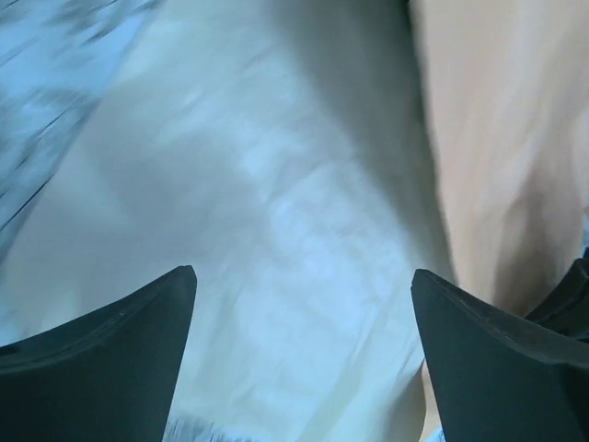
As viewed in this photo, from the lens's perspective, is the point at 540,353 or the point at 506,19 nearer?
the point at 540,353

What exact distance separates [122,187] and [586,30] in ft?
1.273

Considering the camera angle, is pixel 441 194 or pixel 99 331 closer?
pixel 99 331

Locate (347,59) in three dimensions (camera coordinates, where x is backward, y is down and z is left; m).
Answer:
(-0.229, -0.094, -0.031)

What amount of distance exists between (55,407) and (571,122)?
422 mm

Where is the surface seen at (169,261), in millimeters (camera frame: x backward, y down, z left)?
(-204, 21, 63)

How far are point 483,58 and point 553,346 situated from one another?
0.254 m

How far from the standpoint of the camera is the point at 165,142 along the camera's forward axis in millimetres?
192

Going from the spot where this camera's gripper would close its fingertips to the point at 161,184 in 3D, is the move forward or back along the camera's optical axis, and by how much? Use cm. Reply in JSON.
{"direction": "forward", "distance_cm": 4.6}

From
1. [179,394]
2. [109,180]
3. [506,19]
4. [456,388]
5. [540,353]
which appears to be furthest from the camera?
[506,19]

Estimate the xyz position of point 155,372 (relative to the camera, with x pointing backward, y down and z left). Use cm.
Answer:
(-11.2, 4.3, 3.9)

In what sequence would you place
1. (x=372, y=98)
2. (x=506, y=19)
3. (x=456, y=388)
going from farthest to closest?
(x=506, y=19) > (x=372, y=98) > (x=456, y=388)

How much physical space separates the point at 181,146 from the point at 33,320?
103 mm

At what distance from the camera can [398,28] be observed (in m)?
0.242

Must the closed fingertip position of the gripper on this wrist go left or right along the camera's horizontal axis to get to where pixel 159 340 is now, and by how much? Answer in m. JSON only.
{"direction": "left", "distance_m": 0.043}

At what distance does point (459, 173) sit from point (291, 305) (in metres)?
0.156

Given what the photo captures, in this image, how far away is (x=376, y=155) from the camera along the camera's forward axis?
9.96 inches

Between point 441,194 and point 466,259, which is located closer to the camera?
point 441,194

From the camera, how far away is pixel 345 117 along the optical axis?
23.7 centimetres

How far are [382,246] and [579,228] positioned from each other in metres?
0.253

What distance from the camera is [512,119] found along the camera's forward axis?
0.302 m

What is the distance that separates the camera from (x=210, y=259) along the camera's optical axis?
21.4 cm

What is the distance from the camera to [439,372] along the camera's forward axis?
118mm

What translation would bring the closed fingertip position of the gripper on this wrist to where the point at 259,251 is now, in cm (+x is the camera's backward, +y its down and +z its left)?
(-7.8, -0.3, 2.4)

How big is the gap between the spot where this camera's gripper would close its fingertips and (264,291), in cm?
8.9

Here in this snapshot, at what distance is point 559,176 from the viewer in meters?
0.350

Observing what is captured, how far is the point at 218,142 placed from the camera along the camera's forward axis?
20.4 cm
